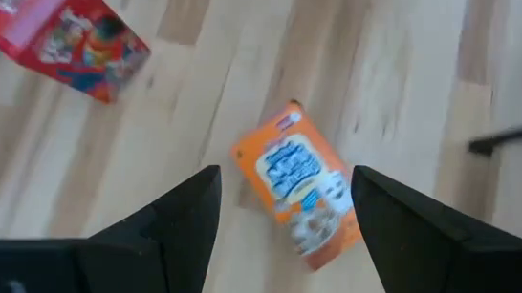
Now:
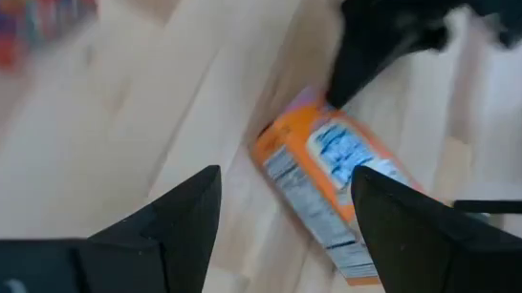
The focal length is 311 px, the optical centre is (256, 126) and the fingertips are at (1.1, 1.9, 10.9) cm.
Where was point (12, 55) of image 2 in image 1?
[109, 96]
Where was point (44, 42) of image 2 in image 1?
[124, 80]
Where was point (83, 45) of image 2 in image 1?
[146, 74]
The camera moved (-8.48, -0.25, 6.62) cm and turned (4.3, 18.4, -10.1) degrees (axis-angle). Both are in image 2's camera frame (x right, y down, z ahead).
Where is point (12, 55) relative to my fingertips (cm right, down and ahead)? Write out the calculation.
Same point in image 1: (109, 96)
Lens distortion: small
With the camera's turn undone = (109, 96) rotated by (-4.3, -18.4, 10.1) degrees = (-30, 74)
Parallax in x = -30 - 12 = -42 px
Pixels from centre = -30 - 256 = -286 px
Depth = (focal length · move right - pixels from centre · move ahead) / parallax = (311 · (-8.48) - (-286) · 6.62) / (-42) = (-2637.28 - (-1893.32)) / (-42) = -743.96 / (-42) = 17.7 cm
Right of the camera ≈ -14.0 cm
Down from the camera ≈ -4.1 cm
Offset = (right, down, depth) - fingertips = (-14.0, -4.1, 17.7) - (1.1, 1.9, 10.9) = (-15.1, -6.0, 6.8) cm
Between the fingers? no
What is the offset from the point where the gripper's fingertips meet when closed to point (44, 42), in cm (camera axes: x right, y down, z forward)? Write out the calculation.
Same point in image 1: (124, 80)
Lens distortion: small
With the camera's turn undone = (124, 80) rotated by (-4.3, -18.4, 10.1) degrees = (-3, 59)
Parallax in x = -3 - 44 = -47 px
Pixels from centre = -3 - 256 = -259 px
Depth = (focal length · move right - pixels from centre · move ahead) / parallax = (311 · (-8.48) - (-259) · 6.62) / (-47) = (-2637.28 - (-1714.58)) / (-47) = -922.7 / (-47) = 19.6 cm
Right of the camera ≈ -13.6 cm
Down from the camera ≈ -5.3 cm
Offset = (right, down, depth) - fingertips = (-13.6, -5.3, 19.6) - (1.1, 1.9, 10.9) = (-14.7, -7.2, 8.7) cm
Between the fingers? no
